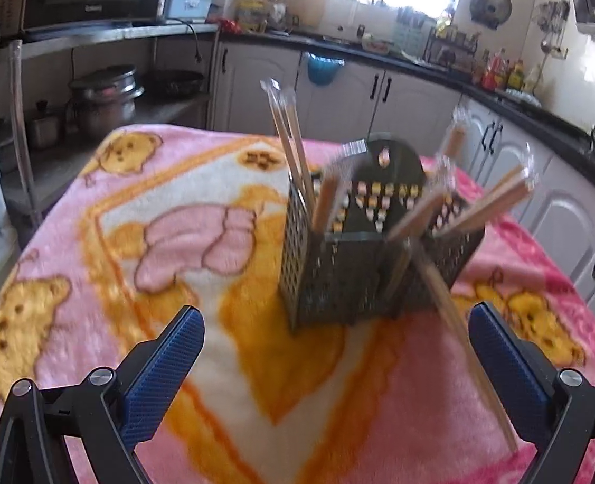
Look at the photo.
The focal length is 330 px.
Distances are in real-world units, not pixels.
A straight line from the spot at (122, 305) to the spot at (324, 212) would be 21.8 centimetres long.
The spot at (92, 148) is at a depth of 80.9 centimetres.
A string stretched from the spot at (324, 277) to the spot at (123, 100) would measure 91.3 centimetres.
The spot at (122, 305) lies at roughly 28.0 centimetres from the camera.
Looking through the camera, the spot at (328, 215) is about 20.8 centimetres away.
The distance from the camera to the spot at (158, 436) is 19.2 centimetres.
